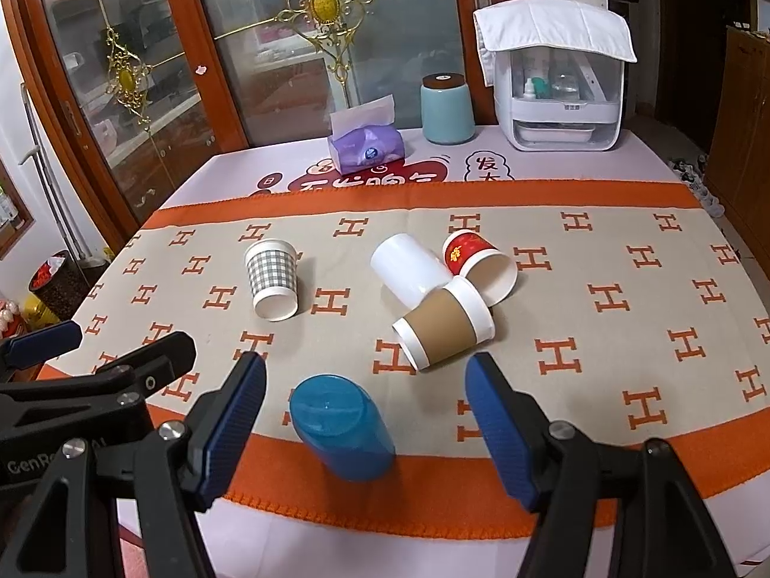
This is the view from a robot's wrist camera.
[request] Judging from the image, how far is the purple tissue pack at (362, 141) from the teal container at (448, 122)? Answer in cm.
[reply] Around 17.9 centimetres, point to point.
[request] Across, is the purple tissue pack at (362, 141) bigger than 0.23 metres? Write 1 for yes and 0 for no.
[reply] 0
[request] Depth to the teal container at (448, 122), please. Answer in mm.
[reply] 681 millimetres or so.
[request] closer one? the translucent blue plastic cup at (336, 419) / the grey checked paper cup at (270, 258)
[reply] The translucent blue plastic cup is the nearer one.
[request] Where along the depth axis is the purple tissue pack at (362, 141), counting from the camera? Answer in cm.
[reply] I'd say 67.0 centimetres.
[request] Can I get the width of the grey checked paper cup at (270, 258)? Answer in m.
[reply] 0.058 metres, roughly.
